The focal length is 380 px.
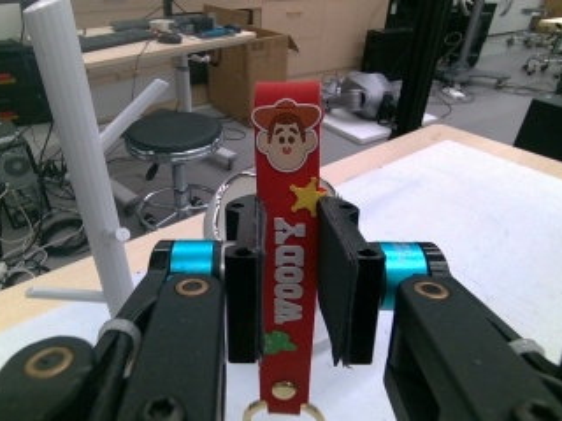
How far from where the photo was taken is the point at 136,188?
1.734m

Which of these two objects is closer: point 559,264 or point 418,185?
point 559,264

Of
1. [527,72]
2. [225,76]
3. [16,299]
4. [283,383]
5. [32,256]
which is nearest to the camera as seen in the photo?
[283,383]

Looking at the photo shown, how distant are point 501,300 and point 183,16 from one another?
1597 millimetres

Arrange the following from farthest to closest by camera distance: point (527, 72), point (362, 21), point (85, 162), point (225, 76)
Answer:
point (527, 72) > point (362, 21) > point (225, 76) > point (85, 162)

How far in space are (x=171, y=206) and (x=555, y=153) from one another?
1901 mm

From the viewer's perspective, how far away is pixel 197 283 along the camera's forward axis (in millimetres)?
70

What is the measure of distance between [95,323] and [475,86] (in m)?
3.982

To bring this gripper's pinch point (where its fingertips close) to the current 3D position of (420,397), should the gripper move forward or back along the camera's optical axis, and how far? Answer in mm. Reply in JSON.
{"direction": "back", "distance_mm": 43}

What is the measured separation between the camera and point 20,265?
4.071 feet

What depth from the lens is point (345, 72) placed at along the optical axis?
3.446 m

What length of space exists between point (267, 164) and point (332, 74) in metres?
3.516

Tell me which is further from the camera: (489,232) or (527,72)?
(527,72)

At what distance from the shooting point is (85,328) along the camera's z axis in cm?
32.0

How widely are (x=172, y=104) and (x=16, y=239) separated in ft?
3.513

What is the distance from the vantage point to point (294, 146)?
9.6 centimetres

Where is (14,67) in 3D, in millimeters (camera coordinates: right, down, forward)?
(-1539, -830, 2061)

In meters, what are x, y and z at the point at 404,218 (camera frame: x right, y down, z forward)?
(0.162, 0.010, 0.517)

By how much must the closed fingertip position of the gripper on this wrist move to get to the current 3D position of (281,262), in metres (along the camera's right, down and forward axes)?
(-0.001, 0.008, -0.009)

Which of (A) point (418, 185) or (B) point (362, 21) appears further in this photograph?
(B) point (362, 21)

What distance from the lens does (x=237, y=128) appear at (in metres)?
2.431

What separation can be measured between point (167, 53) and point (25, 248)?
0.886 m

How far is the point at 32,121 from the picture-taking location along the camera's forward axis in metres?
2.246

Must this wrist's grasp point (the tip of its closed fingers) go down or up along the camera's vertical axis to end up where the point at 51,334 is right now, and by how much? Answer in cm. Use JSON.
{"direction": "down", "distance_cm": 10.1}

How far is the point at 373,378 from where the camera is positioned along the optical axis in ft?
1.006

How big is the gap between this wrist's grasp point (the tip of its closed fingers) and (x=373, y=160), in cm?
59.7

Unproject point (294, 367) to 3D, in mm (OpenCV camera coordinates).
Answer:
(4, 48, 117)
